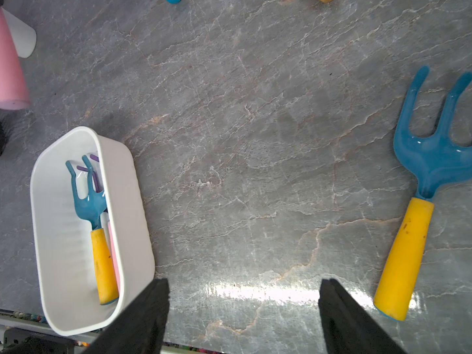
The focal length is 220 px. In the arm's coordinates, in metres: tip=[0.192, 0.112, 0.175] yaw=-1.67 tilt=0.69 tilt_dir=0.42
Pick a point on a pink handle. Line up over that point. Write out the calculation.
Pink handle: at (9, 96)
Spot straight below the gripper: (297, 234)
Error right in the image ≈ -0.205 m
Error up in the image ≈ 0.113 m
Image right, in the arm's axes = (cos(yaw), sin(yaw)) = (cos(-1.67), sin(-1.67)) = (-0.099, -0.995)
Image up, in the arm's axes = (-sin(yaw), cos(yaw)) = (0.995, -0.099)
Move = error right * image right + error up * image up = -0.205 * (-0.099, -0.995) + 0.113 * (0.995, -0.099) = (0.133, 0.193) m
New position = tip + move = (0.192, 0.112) + (0.133, 0.193) = (0.325, 0.305) m
Distance to move = sqrt(0.133^2 + 0.193^2) = 0.234 m
Lined up to begin with (within 0.02 m)? 0.234 >= 0.02, so no
